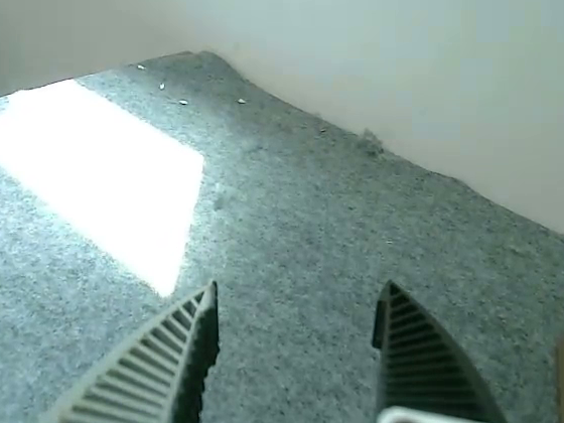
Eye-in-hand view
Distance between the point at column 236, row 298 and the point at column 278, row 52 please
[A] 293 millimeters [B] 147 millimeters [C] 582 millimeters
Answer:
A
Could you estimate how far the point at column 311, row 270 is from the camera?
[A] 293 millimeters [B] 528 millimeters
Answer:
A
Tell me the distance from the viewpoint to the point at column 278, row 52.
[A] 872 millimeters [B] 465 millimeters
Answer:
B
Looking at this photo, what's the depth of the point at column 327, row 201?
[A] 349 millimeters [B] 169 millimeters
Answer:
A
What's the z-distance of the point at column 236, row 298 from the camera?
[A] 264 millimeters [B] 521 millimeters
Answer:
A
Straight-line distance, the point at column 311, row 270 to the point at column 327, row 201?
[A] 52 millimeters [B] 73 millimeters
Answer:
B
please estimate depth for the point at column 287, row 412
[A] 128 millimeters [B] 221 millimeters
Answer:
B
